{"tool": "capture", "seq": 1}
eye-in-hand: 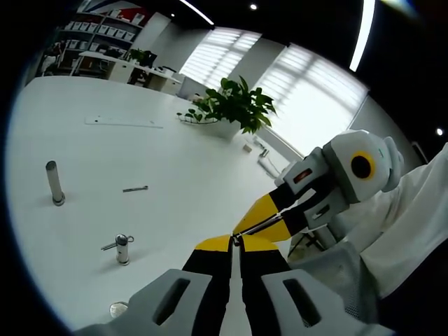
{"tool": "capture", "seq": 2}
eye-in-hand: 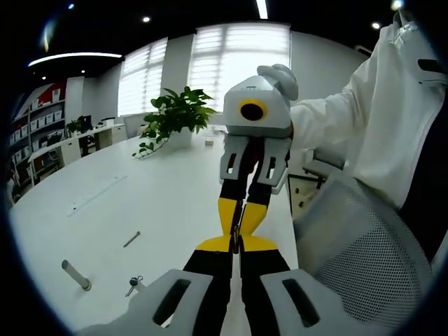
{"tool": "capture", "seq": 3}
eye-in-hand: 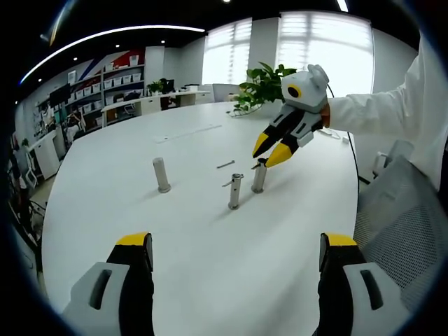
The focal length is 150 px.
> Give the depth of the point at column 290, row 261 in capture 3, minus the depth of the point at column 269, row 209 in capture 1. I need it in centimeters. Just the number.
4
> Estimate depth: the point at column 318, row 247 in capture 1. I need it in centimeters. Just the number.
164
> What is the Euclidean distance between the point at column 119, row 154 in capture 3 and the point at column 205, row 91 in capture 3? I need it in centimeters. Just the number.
305
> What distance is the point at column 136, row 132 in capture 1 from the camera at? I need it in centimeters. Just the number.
35
